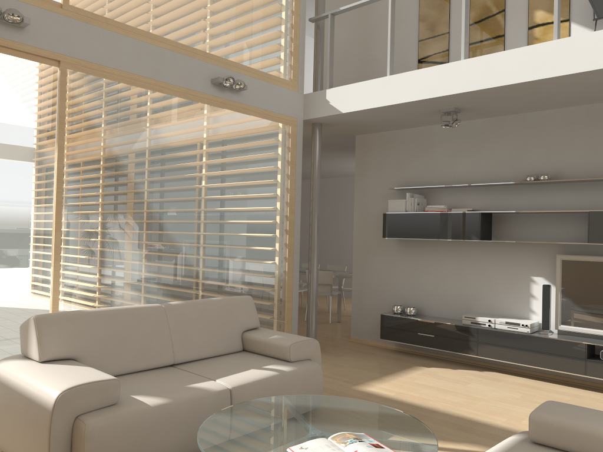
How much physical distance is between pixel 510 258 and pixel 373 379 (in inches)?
76.9

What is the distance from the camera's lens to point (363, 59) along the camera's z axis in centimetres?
686

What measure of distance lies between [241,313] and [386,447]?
2.02 m

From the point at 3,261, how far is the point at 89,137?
44.8 inches

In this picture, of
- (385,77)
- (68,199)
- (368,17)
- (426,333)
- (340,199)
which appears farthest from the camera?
(340,199)

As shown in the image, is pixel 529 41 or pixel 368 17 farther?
pixel 368 17

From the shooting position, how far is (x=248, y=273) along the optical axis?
544cm

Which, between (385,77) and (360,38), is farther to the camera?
(360,38)

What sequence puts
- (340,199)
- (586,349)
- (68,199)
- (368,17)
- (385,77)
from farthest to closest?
(340,199) > (368,17) > (385,77) > (586,349) > (68,199)

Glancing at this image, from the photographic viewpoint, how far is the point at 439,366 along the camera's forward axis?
5.59 m

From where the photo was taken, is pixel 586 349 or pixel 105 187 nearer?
pixel 105 187

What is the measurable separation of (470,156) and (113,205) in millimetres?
3810

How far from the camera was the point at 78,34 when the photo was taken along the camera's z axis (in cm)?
409

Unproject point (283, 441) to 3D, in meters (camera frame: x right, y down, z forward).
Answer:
(-0.09, 1.04, 2.52)

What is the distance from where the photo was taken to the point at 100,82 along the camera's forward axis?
166 inches

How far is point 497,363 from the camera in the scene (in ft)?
18.2

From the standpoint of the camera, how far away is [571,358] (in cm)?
481

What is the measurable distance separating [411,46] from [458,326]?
3381mm

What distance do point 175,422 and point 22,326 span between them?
1.17 m

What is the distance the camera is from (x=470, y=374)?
5.28 m

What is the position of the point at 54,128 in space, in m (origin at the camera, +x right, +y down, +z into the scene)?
(-1.88, -0.75, 3.98)

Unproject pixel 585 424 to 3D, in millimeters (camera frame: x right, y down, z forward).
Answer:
(1244, 872, 2290)

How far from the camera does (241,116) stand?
17.6 ft
